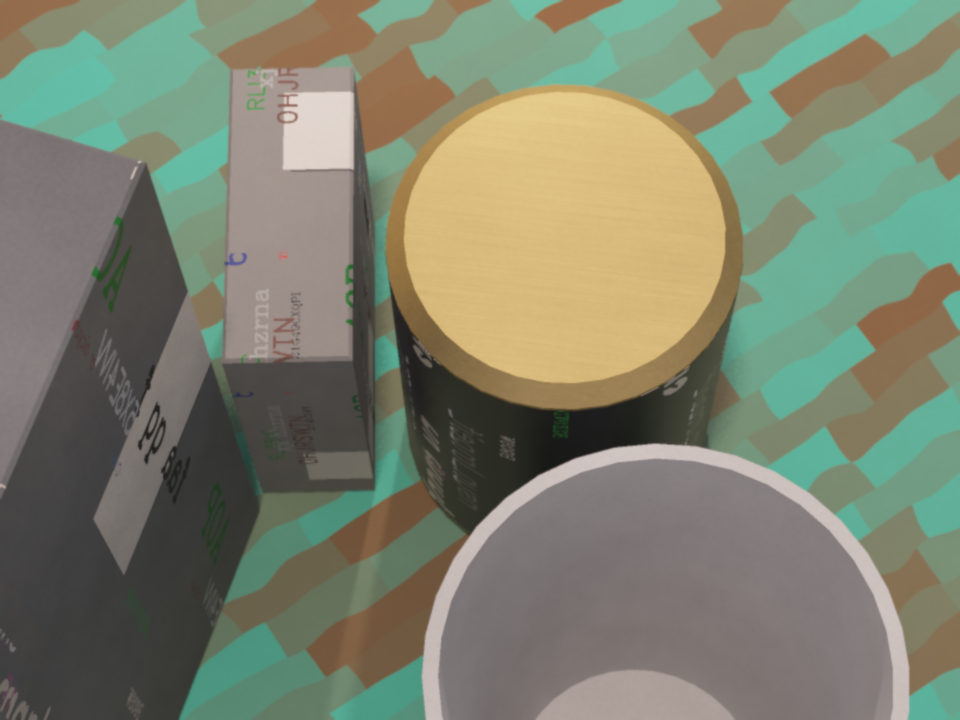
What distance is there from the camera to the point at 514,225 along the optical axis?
47.2 cm

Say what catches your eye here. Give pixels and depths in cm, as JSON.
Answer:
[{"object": "can", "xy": [557, 289], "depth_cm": 46.6}]

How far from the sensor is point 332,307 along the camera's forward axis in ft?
1.613

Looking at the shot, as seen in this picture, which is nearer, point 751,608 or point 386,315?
point 751,608

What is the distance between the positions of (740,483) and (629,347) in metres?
0.036

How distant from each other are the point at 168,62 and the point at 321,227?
5.29 inches

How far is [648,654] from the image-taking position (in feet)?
1.758

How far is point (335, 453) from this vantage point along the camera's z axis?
0.541m

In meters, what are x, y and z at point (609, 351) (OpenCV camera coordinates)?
(0.026, -0.002, 0.461)

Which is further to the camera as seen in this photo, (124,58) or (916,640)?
(124,58)

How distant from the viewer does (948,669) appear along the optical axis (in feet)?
1.798

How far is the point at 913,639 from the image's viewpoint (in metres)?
0.551

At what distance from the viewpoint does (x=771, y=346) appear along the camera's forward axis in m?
0.580

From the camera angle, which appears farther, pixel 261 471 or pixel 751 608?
pixel 261 471

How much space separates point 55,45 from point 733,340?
0.198 m

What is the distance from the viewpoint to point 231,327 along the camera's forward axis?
0.490 m

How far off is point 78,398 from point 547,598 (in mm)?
135

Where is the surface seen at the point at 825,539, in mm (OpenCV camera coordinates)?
(67, 35, 446)
